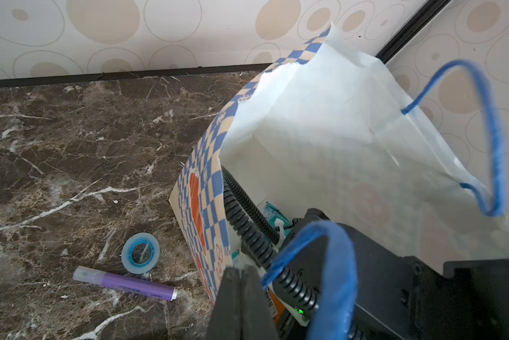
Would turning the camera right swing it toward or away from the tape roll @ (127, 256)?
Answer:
Away from.
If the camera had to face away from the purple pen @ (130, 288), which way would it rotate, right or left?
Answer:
Right.
